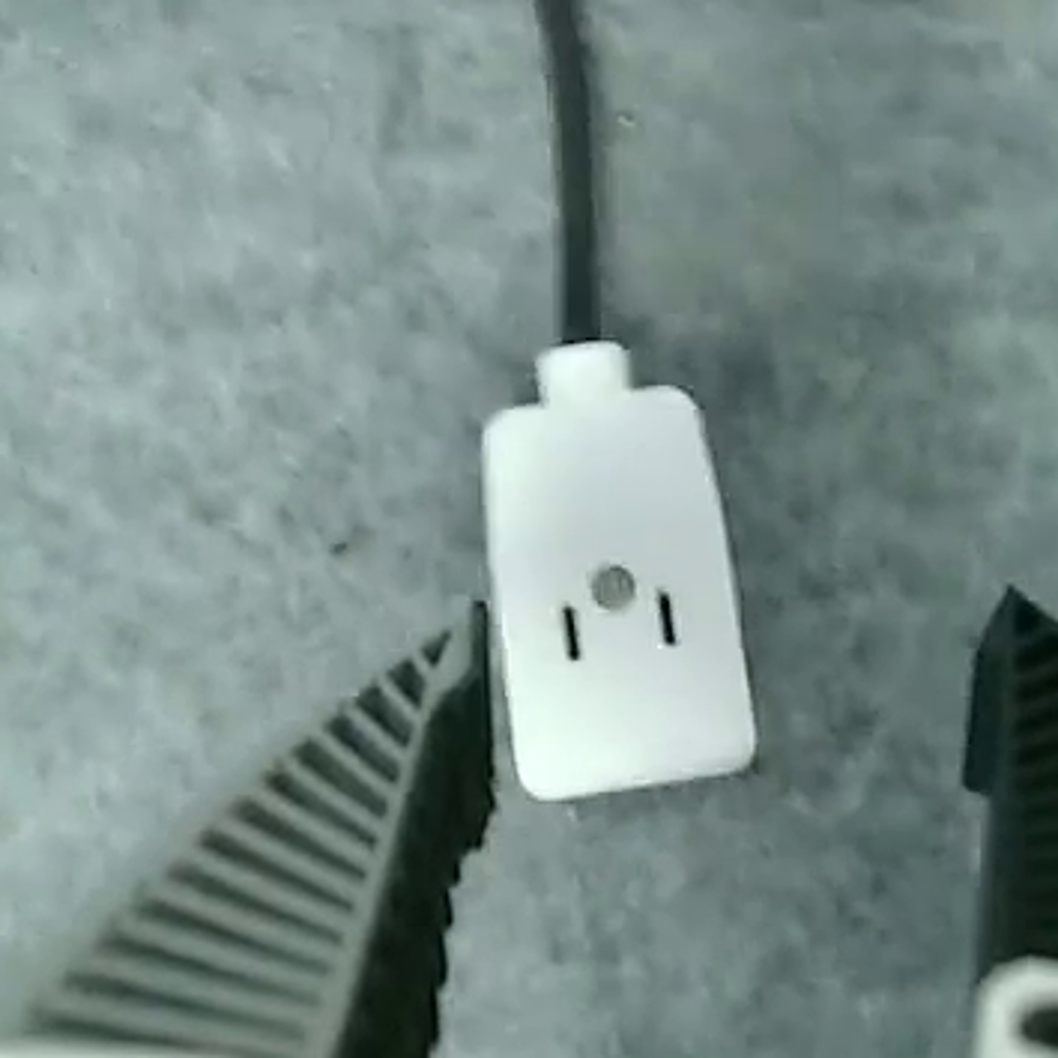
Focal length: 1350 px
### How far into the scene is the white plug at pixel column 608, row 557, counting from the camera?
About 17.0 centimeters

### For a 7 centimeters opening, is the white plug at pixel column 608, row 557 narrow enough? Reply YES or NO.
YES

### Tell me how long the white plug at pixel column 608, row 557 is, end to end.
About 5.7 centimeters

